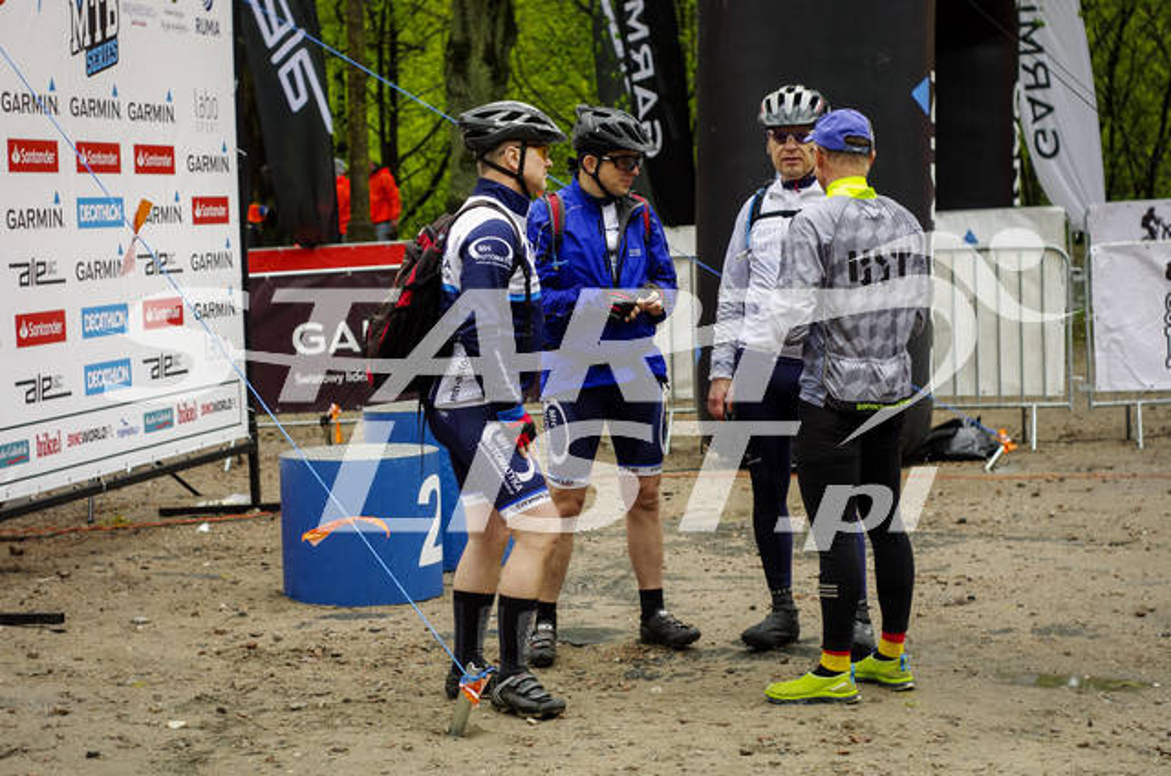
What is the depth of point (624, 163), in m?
7.875
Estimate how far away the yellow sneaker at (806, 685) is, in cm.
723.5
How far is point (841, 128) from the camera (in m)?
7.185
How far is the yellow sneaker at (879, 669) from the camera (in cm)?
748.2
